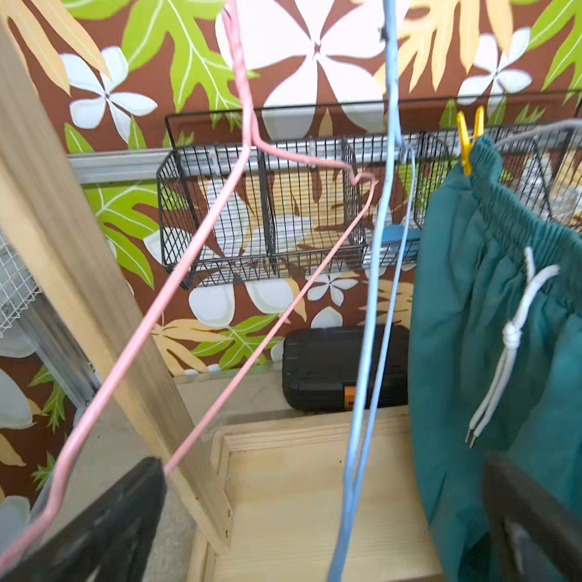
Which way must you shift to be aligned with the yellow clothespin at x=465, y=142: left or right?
right
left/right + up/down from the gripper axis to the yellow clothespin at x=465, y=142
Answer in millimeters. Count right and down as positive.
(134, -63)
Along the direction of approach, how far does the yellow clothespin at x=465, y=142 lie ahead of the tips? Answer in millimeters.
277
